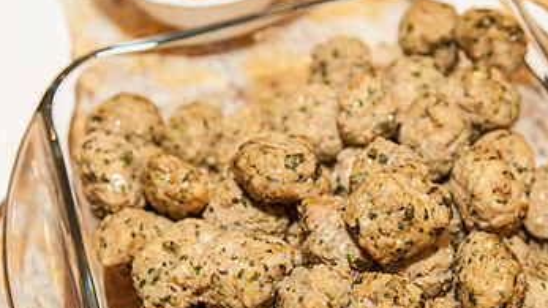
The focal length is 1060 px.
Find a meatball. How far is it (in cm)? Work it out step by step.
Location: (397, 214)
Edges: (349, 229), (447, 198)
Apparent size = √((447 - 349)² + (229 - 198)²) = 103 px
Actual size ≈ 3.9 cm
Distance from the camera = focal length × actual size / apparent size = 1060 × 3.9 / 103 = 40.1 cm
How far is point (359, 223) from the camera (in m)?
0.405
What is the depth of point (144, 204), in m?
0.452
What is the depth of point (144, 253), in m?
0.420
